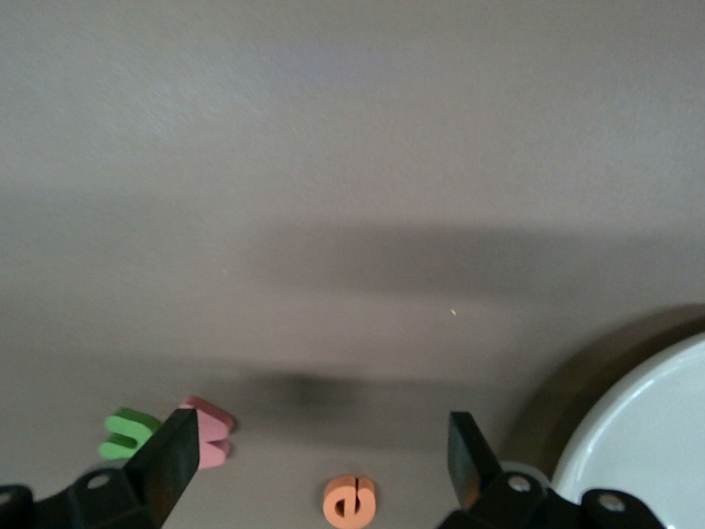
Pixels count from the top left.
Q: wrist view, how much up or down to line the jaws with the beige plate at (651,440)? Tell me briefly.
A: Roughly 2.6 centimeters down.
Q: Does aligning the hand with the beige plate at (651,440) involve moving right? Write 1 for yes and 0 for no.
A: 1
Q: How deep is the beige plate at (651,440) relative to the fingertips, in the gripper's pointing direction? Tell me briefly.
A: Around 3.1 centimeters forward.
